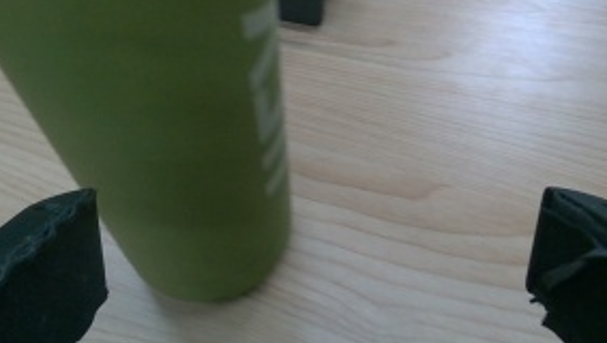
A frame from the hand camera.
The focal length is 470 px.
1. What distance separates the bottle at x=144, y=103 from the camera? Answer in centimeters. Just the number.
10.3
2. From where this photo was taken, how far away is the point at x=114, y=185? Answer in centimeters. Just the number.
12.6
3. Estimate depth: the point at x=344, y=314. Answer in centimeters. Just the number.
18.1
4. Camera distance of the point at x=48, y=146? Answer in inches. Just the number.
9.4
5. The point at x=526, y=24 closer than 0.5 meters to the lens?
yep
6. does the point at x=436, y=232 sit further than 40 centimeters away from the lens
nope
